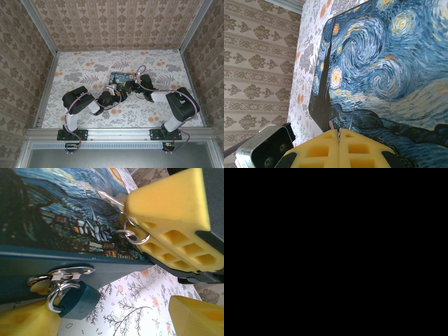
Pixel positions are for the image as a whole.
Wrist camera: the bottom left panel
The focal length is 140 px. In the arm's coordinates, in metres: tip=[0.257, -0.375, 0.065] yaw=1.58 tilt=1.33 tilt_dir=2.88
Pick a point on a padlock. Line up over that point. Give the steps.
Padlock: at (77, 299)
Spot straight below the gripper: (115, 302)
Error right in the picture ≈ -0.026 m
Error up in the picture ≈ -0.005 m (measured in the arm's xy plane; from this camera angle, the point appears above the landing spot)
Picture right, in the arm's axes = (cos(yaw), sin(yaw)) = (cos(1.58), sin(1.58)) = (-0.009, 1.000)
Picture up, in the arm's axes = (-sin(yaw), cos(yaw)) = (-1.000, -0.009)
Move = error right × picture right + error up × picture up = -0.026 × (-0.009, 1.000) + (-0.005) × (-1.000, -0.009) = (0.005, -0.026) m
New position = tip + move = (0.257, -0.375) + (0.005, -0.026) = (0.262, -0.401) m
Distance to move = √(0.005² + (-0.026)²) = 0.026 m
Lined up before moving (within 0.02 m)? 0.026 ≥ 0.02, so no
